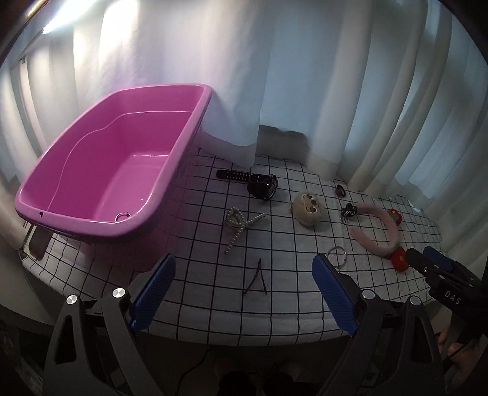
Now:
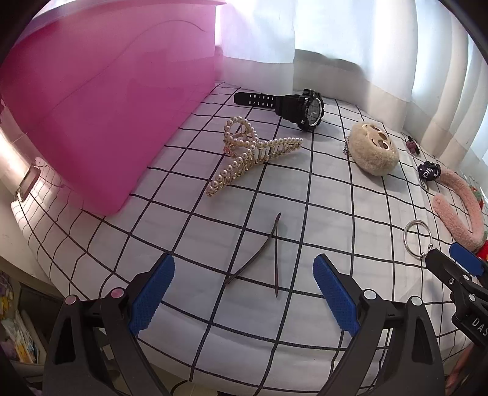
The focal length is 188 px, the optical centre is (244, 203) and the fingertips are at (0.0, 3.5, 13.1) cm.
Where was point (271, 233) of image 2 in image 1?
[258, 268]
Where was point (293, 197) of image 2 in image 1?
[264, 247]
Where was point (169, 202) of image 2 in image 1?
[201, 259]
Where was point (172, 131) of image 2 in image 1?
[179, 205]
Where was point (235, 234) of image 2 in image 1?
[241, 270]
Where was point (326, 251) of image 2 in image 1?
[284, 272]
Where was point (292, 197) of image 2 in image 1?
[263, 247]
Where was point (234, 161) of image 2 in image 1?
[236, 236]
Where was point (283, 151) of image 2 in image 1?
[256, 221]
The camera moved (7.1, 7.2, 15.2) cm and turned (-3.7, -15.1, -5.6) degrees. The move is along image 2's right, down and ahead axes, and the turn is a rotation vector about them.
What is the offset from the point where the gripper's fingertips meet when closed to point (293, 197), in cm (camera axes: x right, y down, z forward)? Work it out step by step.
Same point in image 1: (264, 247)
Lens distortion: small
Without the rotation = (264, 247) rotated by (3.7, 15.1, 5.6) degrees = (312, 241)
Shift in y = 241 - 197 = 44 px
Pixels from centre = 241 - 203 = 38 px
Depth = (focal length * move down - pixels from centre * move ahead) / shift = (188 * 7.2 - 38 * 15.2) / 44 = (1353.6 - 577.6) / 44 = 776 / 44 = 17.6 cm
Right of the camera = (x - centre x) * depth / focal length = (293 - 244) * 17.6 / 188 = 4.6 cm
Down from the camera = (y - centre y) * depth / focal length = (197 - 203) * 17.6 / 188 = -0.6 cm
Offset = (right, down, depth) - fingertips = (4.6, -0.6, 17.6) - (0.0, 3.5, 13.1) = (4.6, -4.1, 4.5) cm
Between the fingers? no
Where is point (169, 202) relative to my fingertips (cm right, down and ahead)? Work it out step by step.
Same point in image 1: (201, 259)
Lens distortion: small
Without the rotation = (201, 259) rotated by (3.7, 15.1, 5.6) degrees = (247, 243)
Shift in x = 247 - 169 = 78 px
Pixels from centre = 247 - 244 = 3 px
Depth = (focal length * move right - pixels from centre * move ahead) / shift = (188 * 7.1 - 3 * 15.2) / 78 = (1334.8 - 45.6) / 78 = 1289.2 / 78 = 16.5 cm
Right of the camera: about -6.9 cm
Down from the camera: about -0.1 cm
Offset = (right, down, depth) - fingertips = (-6.9, -0.1, 16.5) - (0.0, 3.5, 13.1) = (-6.9, -3.6, 3.4) cm
Between the fingers? no
